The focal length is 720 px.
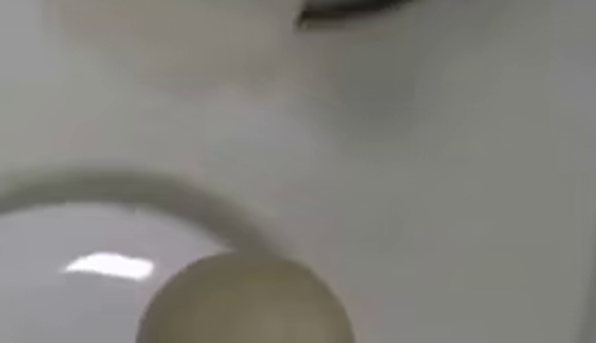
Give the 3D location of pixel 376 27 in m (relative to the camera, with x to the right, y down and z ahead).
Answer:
(0.052, -0.098, 0.507)

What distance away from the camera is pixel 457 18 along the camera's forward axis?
20.76 inches

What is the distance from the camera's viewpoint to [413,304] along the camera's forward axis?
49.9cm

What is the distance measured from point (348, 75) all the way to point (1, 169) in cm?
23.6

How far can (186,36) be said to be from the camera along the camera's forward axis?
463 millimetres

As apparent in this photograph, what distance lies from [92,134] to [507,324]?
0.316 m

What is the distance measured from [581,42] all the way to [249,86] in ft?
0.840

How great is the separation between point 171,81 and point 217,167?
0.062 m

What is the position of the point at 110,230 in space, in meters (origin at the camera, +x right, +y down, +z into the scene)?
(-0.116, 0.036, 0.429)

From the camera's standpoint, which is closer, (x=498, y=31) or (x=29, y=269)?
(x=29, y=269)

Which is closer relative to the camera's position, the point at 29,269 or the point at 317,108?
the point at 29,269

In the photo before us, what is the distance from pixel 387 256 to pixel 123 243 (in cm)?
18.0

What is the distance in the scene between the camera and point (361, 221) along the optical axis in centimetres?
49.2

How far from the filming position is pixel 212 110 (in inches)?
18.30

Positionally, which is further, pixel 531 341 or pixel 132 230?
pixel 531 341

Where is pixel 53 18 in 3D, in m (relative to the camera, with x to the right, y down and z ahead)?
(-0.153, -0.096, 0.437)

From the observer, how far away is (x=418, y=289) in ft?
1.644

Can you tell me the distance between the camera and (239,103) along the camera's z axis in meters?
0.471

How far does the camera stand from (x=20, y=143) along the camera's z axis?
42.5 cm

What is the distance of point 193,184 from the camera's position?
0.457 m

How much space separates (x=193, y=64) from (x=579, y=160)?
0.957ft

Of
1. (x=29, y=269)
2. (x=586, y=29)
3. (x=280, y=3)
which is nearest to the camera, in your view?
(x=29, y=269)

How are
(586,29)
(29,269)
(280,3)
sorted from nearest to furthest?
(29,269)
(280,3)
(586,29)
